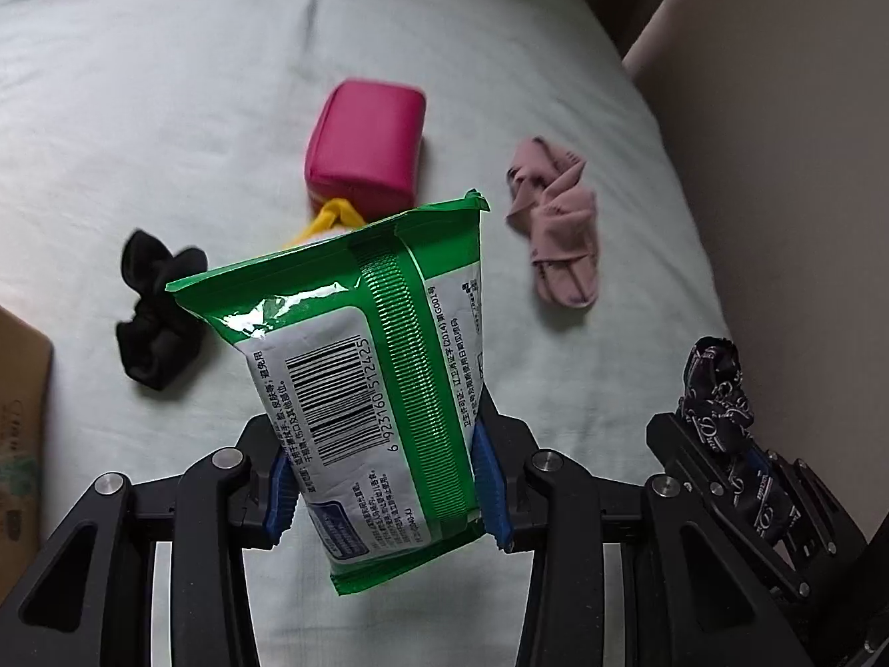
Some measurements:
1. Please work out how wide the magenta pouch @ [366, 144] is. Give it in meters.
Probably around 0.065 m.
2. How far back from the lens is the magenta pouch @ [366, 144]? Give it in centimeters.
Somewhere near 23.3 cm.
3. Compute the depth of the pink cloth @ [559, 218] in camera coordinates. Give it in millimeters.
Approximately 241 mm.
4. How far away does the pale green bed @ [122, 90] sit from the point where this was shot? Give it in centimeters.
Around 25.5 cm.
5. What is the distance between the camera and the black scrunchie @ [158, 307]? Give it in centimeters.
Somewhere near 17.9 cm.
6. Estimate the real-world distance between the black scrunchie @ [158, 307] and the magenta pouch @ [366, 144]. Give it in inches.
Straight line: 5.8 in.
